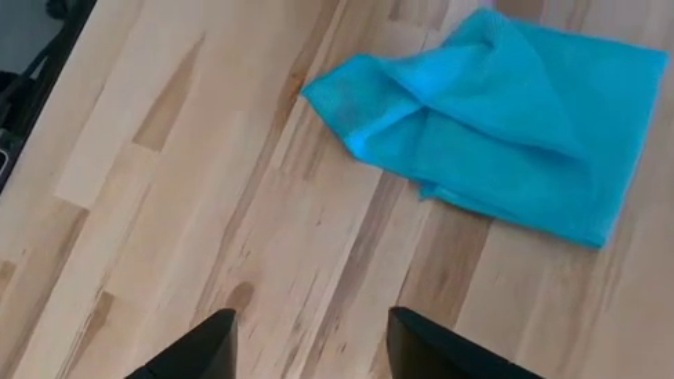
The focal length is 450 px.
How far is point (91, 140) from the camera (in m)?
0.401
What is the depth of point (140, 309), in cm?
36.4
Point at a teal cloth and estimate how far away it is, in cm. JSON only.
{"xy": [504, 116], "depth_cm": 31.6}
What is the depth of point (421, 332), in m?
0.088
